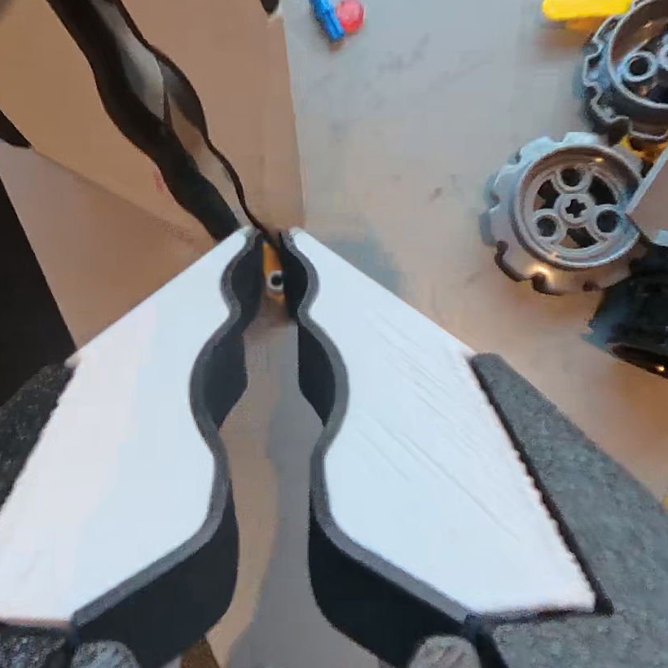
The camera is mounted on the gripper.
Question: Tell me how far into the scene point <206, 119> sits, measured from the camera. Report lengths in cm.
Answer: approximately 13.4 centimeters

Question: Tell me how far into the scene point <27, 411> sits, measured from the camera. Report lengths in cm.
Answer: approximately 8.4 centimeters

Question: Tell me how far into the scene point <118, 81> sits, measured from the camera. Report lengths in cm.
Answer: approximately 13.9 centimeters

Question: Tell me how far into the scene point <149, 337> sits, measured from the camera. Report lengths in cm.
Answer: approximately 9.9 centimeters

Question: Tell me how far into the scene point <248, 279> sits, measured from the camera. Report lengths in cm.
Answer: approximately 12.2 centimeters

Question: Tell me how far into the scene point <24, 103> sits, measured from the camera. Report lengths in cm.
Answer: approximately 12.8 centimeters

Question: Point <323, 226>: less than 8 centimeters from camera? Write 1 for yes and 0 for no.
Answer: 0

